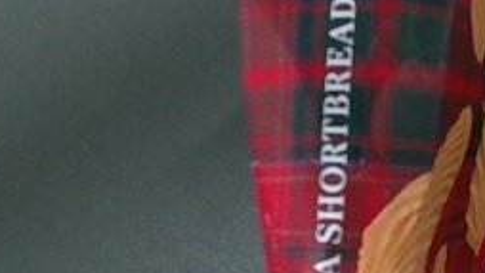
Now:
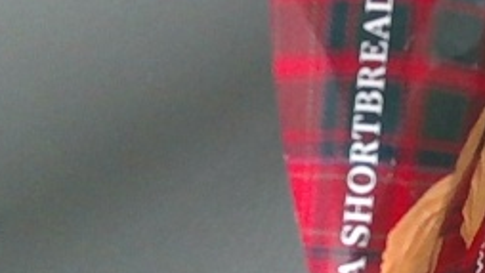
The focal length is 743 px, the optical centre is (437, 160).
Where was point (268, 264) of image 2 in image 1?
out of view
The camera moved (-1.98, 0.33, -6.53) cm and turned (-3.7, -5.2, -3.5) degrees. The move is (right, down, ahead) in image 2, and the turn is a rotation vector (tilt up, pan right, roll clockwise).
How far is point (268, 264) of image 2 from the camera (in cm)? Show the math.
In image 1: out of view, so can't triangulate
Depth ≈ 31.6 cm
